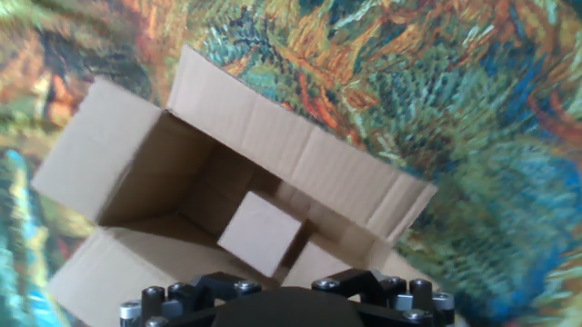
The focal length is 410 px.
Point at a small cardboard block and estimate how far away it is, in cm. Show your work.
Position in the image: (262, 233)
Opposite edges: (232, 218), (286, 250)
Size in the image = sqrt((286 - 232)^2 + (250 - 218)^2) = 63 px
Real size ≈ 5.9 cm
Distance from the camera = focal length * real size / size in the image = 410 * 5.9 / 63 = 38.4 cm
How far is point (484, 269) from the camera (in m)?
0.41
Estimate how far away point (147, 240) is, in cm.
34.7
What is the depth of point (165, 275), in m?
0.31
